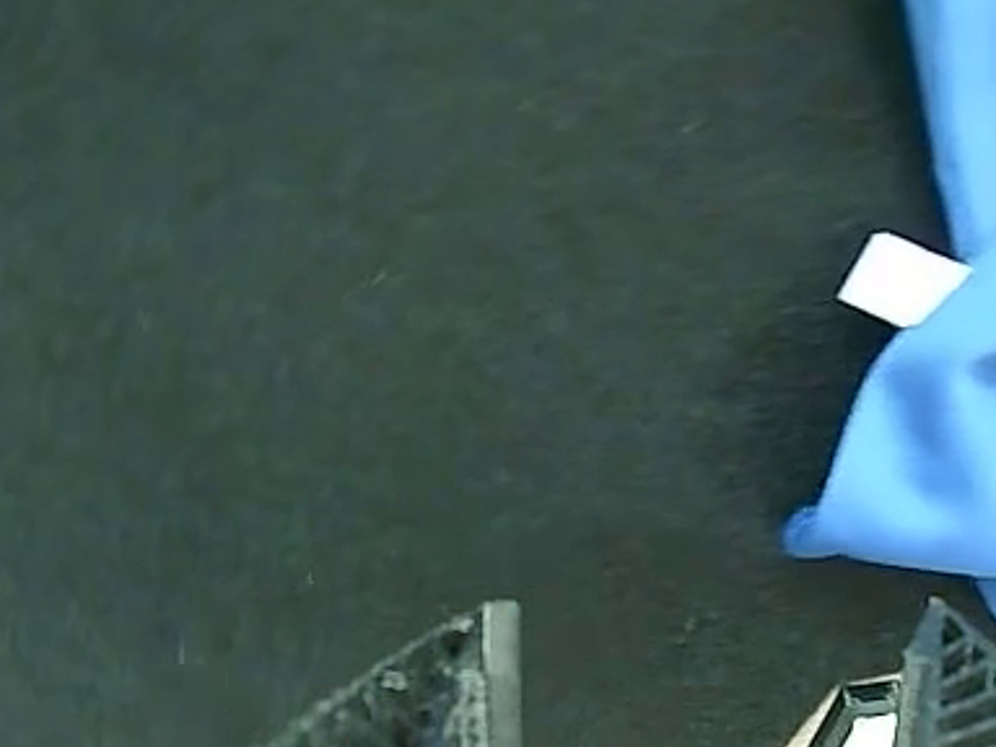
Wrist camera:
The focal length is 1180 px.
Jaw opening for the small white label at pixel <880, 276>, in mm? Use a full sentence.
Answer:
Measured across, the small white label at pixel <880, 276> comes to 19 millimeters.
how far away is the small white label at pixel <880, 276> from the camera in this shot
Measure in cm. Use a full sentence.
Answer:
The distance between the lens and the small white label at pixel <880, 276> is 23.3 centimeters.
